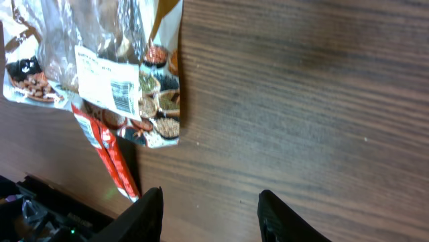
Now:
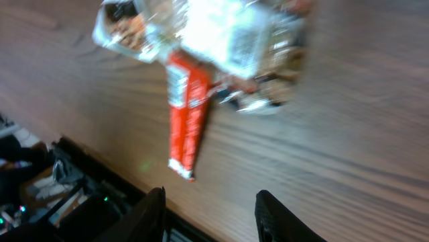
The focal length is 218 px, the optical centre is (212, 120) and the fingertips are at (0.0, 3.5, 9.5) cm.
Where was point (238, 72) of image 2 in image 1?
[131, 115]
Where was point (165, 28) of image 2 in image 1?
[63, 84]
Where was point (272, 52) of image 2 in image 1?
[150, 97]
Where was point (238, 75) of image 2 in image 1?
[132, 118]
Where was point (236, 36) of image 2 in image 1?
[116, 87]
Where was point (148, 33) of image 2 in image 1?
[53, 87]
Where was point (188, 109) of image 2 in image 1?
[106, 149]
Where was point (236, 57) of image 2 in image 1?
[123, 104]
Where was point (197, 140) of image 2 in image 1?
[125, 172]
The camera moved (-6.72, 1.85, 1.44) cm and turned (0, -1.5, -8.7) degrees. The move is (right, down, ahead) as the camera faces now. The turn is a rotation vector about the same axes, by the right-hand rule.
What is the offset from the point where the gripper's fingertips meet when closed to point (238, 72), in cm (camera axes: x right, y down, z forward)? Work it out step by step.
In image 1: (131, 115)
Lens distortion: small
Corrected for the turn = (131, 115) rotated by (0, 1.5, 8.7) degrees = (139, 103)
Shift in x = 139 - 238 = -99 px
Pixels from centre = 139 - 212 = -73 px
Depth = (focal length × move right - pixels from centre × move ahead) / shift = (218 × (-6.72) - (-73) × 1.44) / (-99) = (-1464.96 - (-105.12)) / (-99) = -1359.84 / (-99) = 13.7 cm
Right of the camera = (x - centre x) × depth / focal length = (238 - 212) × 13.7 / 218 = 1.6 cm
Down from the camera = (y - centre y) × depth / focal length = (72 - 120) × 13.7 / 218 = -3.0 cm
Offset = (right, down, depth) - fingertips = (1.6, -3.0, 13.7) - (0.0, 3.5, 9.5) = (1.6, -6.5, 4.2) cm
Would closing now pinch that exact spot? no
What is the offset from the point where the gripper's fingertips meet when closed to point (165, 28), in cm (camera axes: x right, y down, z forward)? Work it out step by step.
In image 1: (63, 84)
Lens distortion: small
Corrected for the turn = (63, 84) rotated by (0, 1.5, 8.7) degrees = (78, 63)
Shift in x = 78 - 165 = -87 px
Pixels from centre = 78 - 212 = -134 px
Depth = (focal length × move right - pixels from centre × move ahead) / shift = (218 × (-6.72) - (-134) × 1.44) / (-87) = (-1464.96 - (-192.96)) / (-87) = -1272 / (-87) = 14.6 cm
Right of the camera = (x - centre x) × depth / focal length = (165 - 212) × 14.6 / 218 = -3.1 cm
Down from the camera = (y - centre y) × depth / focal length = (28 - 120) × 14.6 / 218 = -6.2 cm
Offset = (right, down, depth) - fingertips = (-3.1, -6.2, 14.6) - (0.0, 3.5, 9.5) = (-3.1, -9.7, 5.1) cm
Would closing now pinch that exact spot? no
